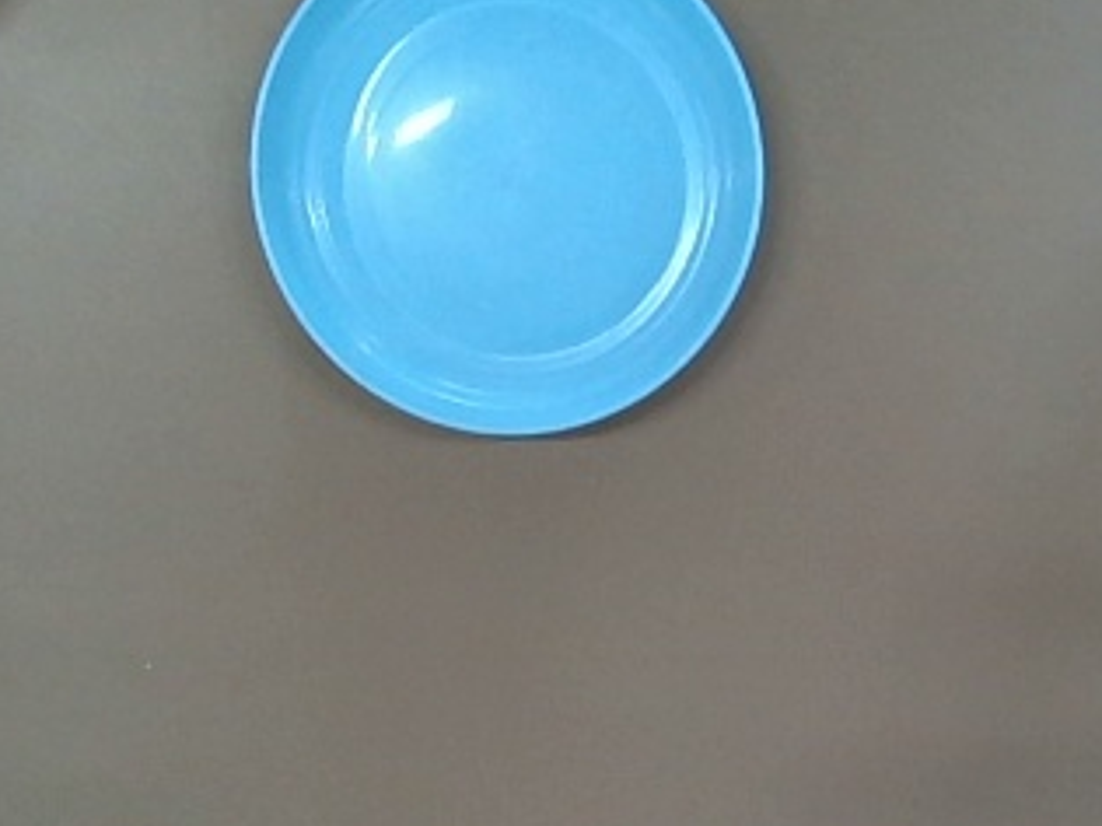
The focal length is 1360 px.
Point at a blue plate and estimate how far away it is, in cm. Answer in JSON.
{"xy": [505, 134], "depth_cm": 54.0}
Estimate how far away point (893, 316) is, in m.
0.558
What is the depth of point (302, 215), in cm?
54.0
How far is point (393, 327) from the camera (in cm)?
55.3
